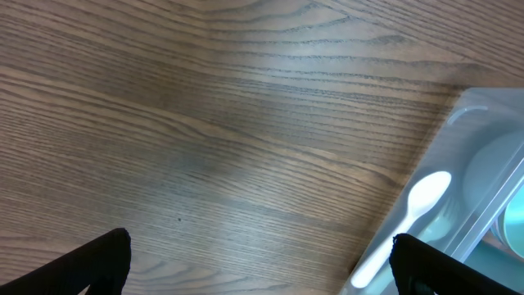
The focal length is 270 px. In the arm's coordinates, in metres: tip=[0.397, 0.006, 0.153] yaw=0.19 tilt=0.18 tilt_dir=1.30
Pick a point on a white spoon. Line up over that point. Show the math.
White spoon: at (428, 189)
Spot straight below the gripper: (248, 134)
Error right in the picture ≈ 0.183 m
Error up in the picture ≈ -0.057 m
Picture right, in the arm's axes = (cos(yaw), sin(yaw)) = (cos(0.19), sin(0.19)) = (0.982, 0.189)
Picture up, in the arm's axes = (-sin(yaw), cos(yaw)) = (-0.189, 0.982)
Move = error right · picture right + error up · picture up = 0.183 · (0.982, 0.189) + (-0.057) · (-0.189, 0.982) = (0.190, -0.021) m
New position = tip + move = (0.397, 0.006) + (0.190, -0.021) = (0.587, -0.015) m
Distance to move = √(0.190² + (-0.021)²) = 0.191 m
Lined up before the move (within 0.02 m)? 0.191 ≥ 0.02, so no
